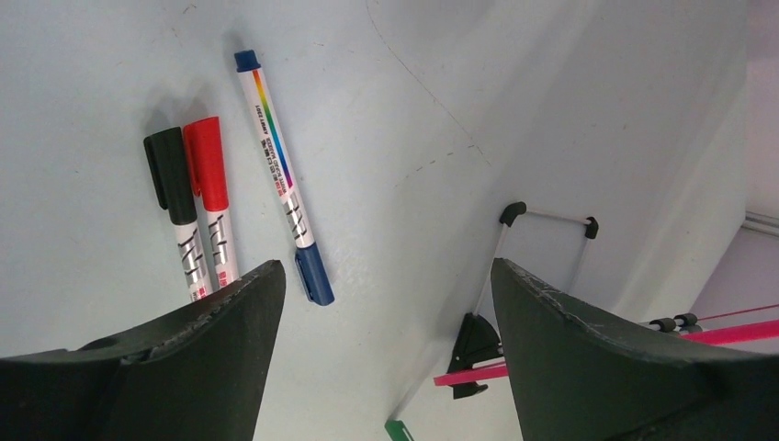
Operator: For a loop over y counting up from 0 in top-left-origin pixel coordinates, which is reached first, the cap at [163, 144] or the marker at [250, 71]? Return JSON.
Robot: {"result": "the marker"}
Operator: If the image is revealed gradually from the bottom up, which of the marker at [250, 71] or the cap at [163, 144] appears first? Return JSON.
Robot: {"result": "the cap"}
